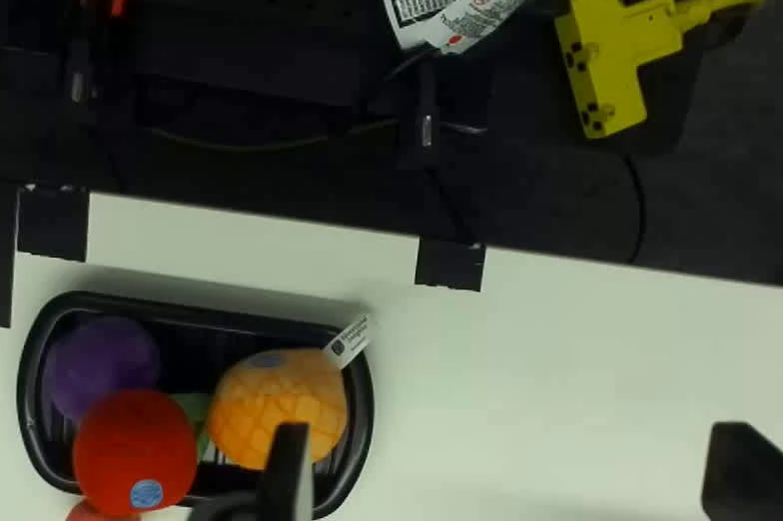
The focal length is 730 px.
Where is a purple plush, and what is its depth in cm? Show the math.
Pixel: (104, 359)
Endpoints: (44, 389), (153, 339)
Apparent span = sqrt((153 - 44)^2 + (389 - 339)^2) = 120 px
Actual span: about 8.3 cm
Depth = focal length * actual span / apparent span = 730 * 8.3 / 120 = 50.5 cm
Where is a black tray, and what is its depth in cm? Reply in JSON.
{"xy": [206, 339], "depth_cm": 53.7}
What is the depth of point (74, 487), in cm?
54.5
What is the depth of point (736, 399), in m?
0.572
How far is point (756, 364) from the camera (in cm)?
56.6
